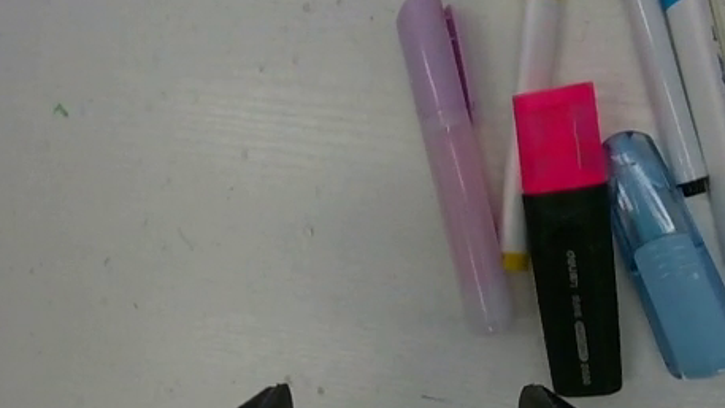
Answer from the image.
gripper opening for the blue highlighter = 24 millimetres
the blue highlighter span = 85 millimetres
